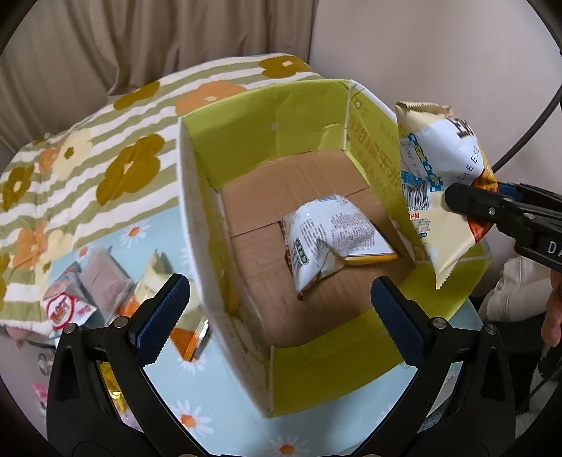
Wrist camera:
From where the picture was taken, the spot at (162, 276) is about 8.2 inches away.
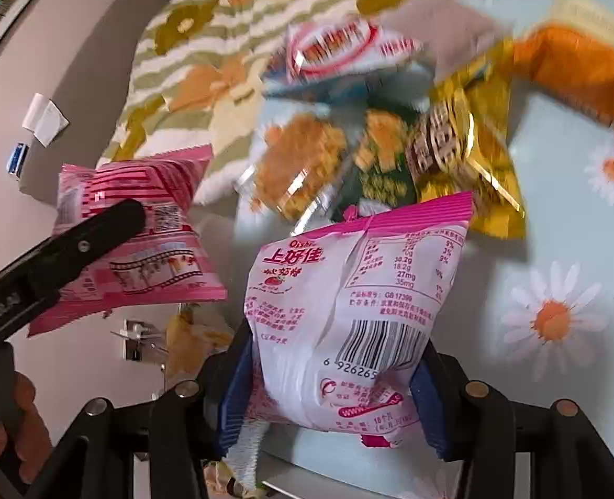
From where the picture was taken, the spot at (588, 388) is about 4.4 inches away.
